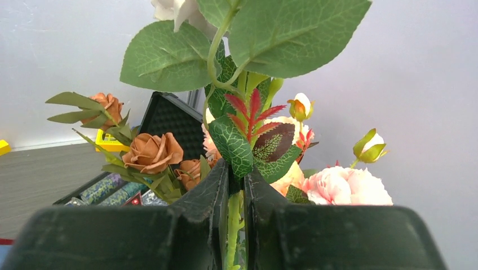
Physically, the flower located at (156, 152) is about 55 mm in length.
The physical width of the flower located at (156, 152) comes out to 36 mm.
